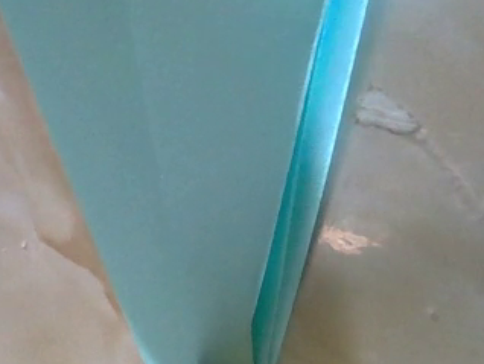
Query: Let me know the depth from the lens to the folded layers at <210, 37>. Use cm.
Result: 7.9 centimetres
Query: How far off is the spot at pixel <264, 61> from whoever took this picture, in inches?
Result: 2.9 inches
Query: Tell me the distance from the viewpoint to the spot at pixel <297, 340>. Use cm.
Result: 8.1 centimetres
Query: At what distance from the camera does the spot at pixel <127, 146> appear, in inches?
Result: 3.7 inches
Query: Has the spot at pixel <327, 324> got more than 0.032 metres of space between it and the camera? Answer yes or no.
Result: yes
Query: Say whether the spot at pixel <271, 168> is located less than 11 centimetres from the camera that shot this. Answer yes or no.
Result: yes
